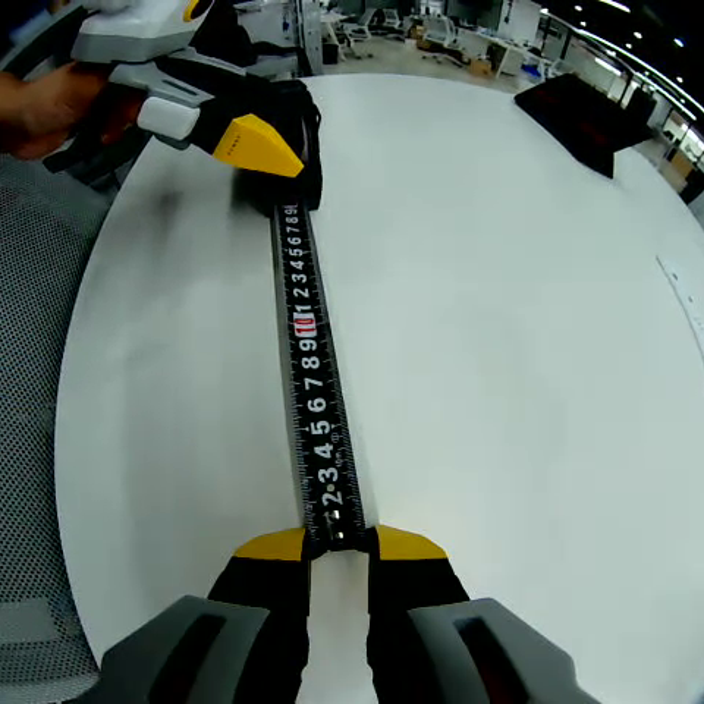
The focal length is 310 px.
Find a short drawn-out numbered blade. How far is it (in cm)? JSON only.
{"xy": [323, 448], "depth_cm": 11.8}
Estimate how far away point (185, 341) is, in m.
0.161
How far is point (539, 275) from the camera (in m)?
0.171
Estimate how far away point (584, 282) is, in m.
0.170
